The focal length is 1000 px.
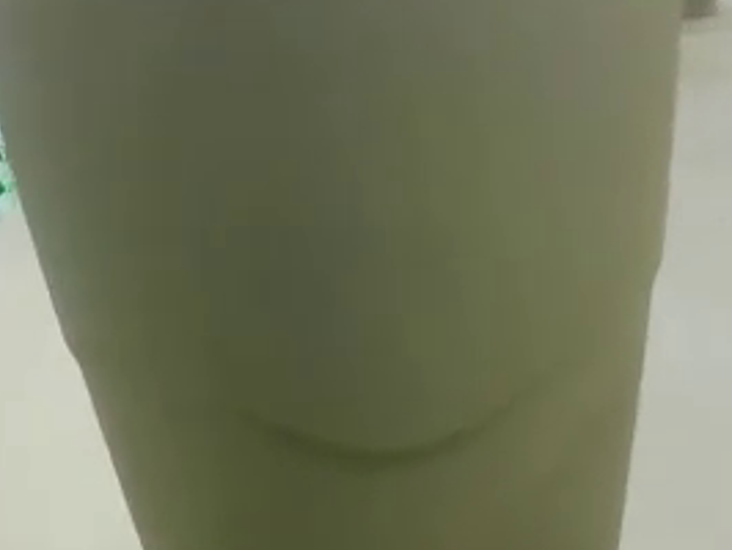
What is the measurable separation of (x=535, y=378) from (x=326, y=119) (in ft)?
0.119

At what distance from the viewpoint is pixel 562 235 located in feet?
0.310

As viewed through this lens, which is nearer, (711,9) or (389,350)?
(389,350)

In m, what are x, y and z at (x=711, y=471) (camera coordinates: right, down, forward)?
(0.098, 0.055, 0.269)

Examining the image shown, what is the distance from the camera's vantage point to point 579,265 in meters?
0.098

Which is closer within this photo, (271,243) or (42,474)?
(271,243)

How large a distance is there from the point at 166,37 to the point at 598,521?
0.261ft

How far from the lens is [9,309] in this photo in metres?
0.426

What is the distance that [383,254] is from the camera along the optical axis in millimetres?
88

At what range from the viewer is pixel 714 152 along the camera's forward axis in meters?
0.539

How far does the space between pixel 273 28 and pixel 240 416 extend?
0.131ft

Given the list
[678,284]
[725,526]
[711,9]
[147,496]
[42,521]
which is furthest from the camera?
[711,9]

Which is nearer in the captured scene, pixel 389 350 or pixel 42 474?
pixel 389 350

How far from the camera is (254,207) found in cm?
8.7

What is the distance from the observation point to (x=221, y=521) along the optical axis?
4.30 inches

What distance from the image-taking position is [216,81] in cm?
8.2

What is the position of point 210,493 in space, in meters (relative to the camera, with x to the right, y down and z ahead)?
(-0.017, 0.024, 0.107)

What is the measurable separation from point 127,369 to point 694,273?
331mm

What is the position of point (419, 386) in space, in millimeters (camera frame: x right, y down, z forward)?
(5, 11, 96)

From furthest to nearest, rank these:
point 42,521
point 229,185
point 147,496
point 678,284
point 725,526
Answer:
point 678,284, point 42,521, point 725,526, point 147,496, point 229,185

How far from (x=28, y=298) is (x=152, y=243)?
370mm

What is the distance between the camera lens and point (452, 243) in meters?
0.089

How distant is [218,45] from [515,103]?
2.6 cm
